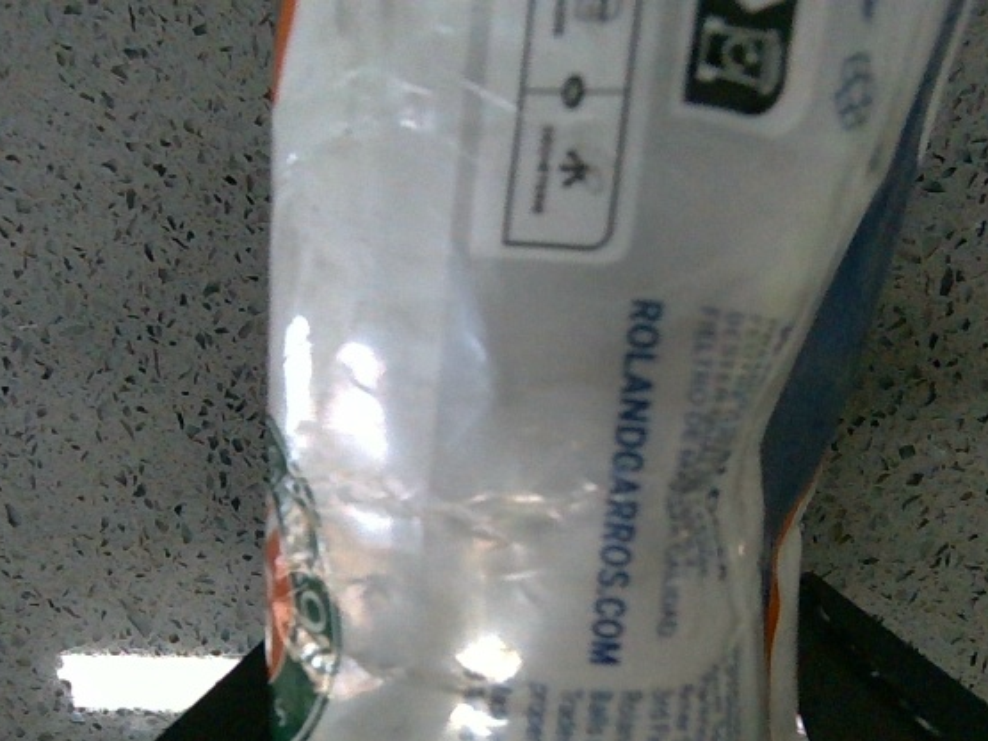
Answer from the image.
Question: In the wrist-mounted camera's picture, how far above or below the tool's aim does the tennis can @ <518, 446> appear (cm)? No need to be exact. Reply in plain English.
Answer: Measured in the wrist cam image, the tennis can @ <518, 446>'s vertical distance from the end effector's aim line is 4 centimetres up.

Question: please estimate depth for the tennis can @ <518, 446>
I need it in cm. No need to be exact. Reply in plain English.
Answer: The tennis can @ <518, 446> has a depth from the camera of 6 centimetres.

